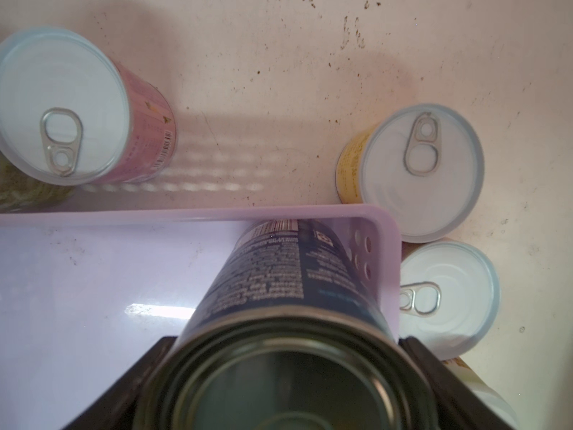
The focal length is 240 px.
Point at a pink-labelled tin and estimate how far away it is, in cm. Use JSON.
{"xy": [81, 123], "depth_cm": 13.2}
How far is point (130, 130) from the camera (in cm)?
13.3
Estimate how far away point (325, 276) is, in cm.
8.4
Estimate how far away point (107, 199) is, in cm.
19.4
